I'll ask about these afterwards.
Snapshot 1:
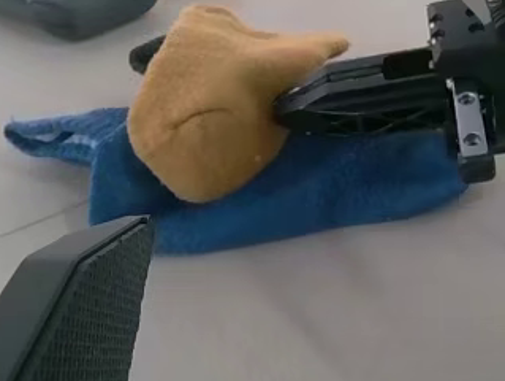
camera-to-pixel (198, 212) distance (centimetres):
27.3
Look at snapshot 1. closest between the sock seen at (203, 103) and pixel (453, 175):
sock seen at (203, 103)
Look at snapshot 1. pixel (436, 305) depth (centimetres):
24.2
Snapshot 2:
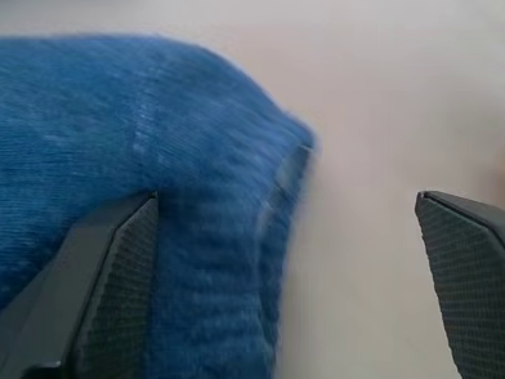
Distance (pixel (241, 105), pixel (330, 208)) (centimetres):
3.5
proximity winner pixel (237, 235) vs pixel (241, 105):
pixel (237, 235)
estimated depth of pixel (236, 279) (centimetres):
10.5
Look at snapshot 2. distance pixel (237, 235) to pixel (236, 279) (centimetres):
0.9
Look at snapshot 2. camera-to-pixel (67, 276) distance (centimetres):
7.0
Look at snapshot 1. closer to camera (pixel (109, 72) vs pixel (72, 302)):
pixel (72, 302)
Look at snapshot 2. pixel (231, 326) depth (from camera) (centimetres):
10.0
